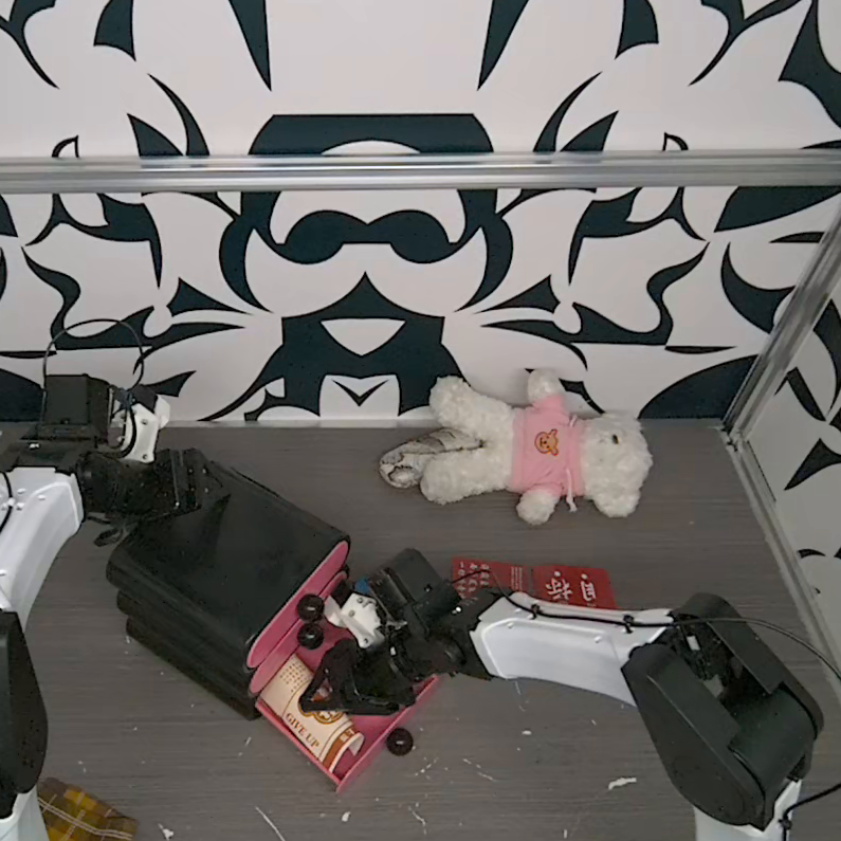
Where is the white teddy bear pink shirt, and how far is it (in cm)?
(553, 450), 109.3 cm
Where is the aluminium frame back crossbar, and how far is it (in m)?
(46, 169), 0.947 m
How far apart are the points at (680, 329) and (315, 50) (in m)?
0.636
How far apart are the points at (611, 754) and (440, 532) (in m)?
0.363
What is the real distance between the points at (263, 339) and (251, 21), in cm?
41.6
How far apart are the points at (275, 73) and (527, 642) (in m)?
0.662
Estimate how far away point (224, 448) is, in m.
1.246
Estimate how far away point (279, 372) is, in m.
1.197
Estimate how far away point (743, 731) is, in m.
0.523
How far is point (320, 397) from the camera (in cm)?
123.8
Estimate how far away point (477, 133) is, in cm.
93.1
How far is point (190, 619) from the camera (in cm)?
82.3
